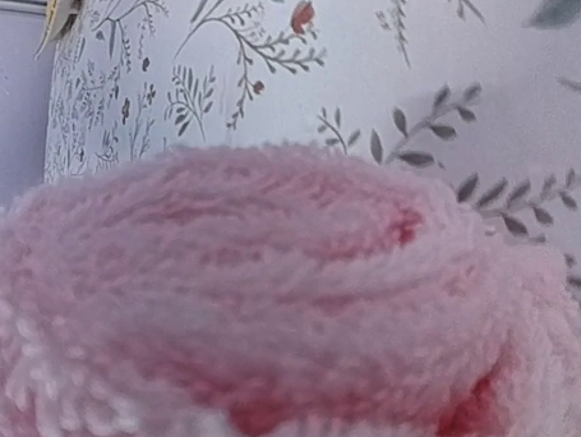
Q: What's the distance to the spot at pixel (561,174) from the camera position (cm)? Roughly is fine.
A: around 7 cm
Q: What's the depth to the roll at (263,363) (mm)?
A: around 46 mm
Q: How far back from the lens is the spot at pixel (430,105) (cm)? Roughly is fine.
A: around 10 cm
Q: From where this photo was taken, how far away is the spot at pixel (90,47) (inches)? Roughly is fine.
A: around 15 in
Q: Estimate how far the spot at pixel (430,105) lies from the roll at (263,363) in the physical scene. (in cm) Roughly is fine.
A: around 8 cm
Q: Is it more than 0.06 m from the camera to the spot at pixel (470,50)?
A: yep
